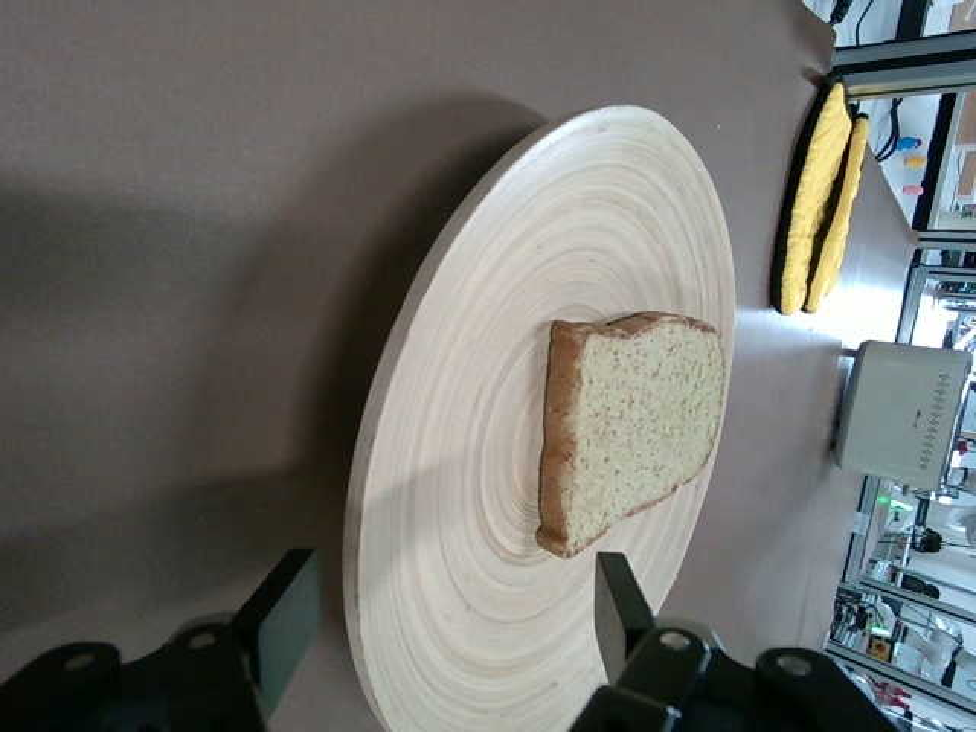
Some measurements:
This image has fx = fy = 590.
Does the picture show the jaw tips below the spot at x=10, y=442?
yes
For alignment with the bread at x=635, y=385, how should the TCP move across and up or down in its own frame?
right: 8.4 cm / up: 4.3 cm
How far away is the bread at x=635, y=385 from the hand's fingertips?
roughly 17.6 cm
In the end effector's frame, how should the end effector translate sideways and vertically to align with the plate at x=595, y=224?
right: 5.6 cm / up: 11.9 cm
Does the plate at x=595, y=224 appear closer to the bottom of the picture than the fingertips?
no
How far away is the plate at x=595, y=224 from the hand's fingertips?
roughly 17.4 cm
